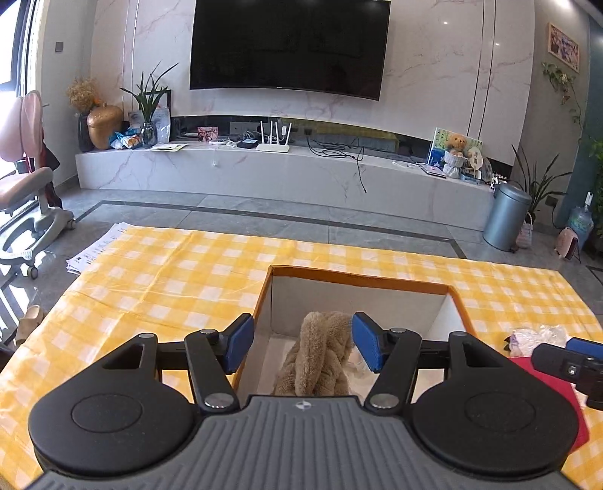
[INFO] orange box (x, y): column 357, row 279
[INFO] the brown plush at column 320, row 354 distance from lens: 0.6 ft
